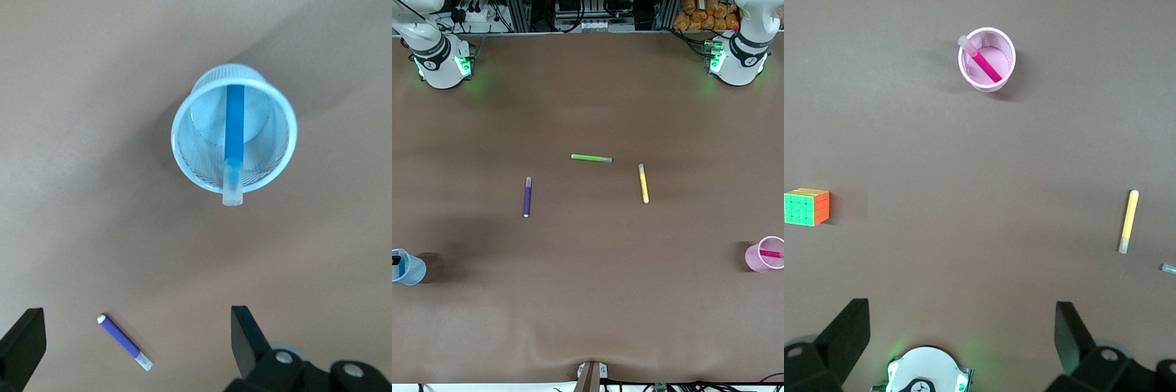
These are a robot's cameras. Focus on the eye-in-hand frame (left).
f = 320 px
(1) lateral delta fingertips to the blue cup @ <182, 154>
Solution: 3.0 centimeters to the right
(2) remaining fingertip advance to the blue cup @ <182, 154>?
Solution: about 10.2 centimeters
